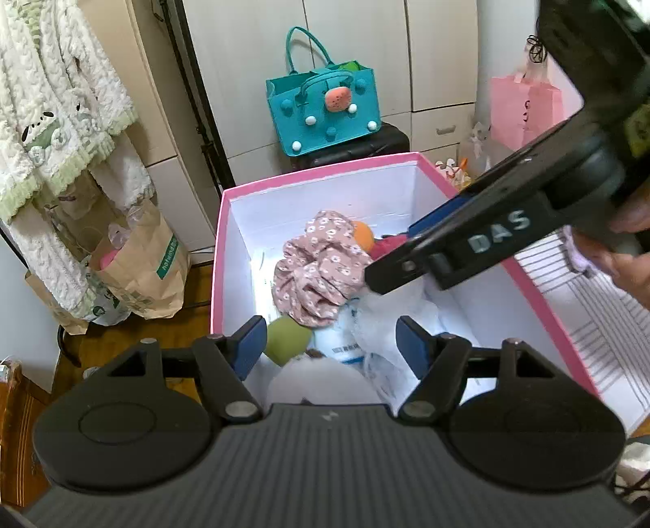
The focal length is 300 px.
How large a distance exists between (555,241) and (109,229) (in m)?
1.14

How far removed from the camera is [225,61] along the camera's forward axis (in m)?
0.72

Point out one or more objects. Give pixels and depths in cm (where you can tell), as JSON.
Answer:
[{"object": "teal felt bag", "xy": [325, 110], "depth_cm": 74.5}, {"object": "pink floral cloth", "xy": [317, 268], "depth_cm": 22.8}, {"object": "orange ball", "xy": [364, 236]}, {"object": "green plush", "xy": [287, 339], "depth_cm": 23.8}]

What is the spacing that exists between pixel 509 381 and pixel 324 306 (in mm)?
174

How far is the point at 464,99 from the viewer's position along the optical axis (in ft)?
3.46

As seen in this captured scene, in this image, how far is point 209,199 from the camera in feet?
3.86

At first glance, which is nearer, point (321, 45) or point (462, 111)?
point (321, 45)

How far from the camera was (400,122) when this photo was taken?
104.9 centimetres

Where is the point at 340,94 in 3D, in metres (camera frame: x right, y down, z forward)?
(0.033, -0.396, 0.696)

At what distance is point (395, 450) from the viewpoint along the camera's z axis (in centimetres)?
4.5

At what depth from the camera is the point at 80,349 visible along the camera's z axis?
101.2 cm

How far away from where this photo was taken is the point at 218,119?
82.4 cm

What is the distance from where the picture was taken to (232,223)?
0.29 m

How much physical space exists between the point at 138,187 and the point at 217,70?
48.4cm

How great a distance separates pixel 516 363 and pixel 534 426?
38 millimetres

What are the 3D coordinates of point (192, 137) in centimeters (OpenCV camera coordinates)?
(-52.6, -44.5, 104.2)

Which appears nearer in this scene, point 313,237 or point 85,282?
point 313,237

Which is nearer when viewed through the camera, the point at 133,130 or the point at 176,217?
the point at 133,130
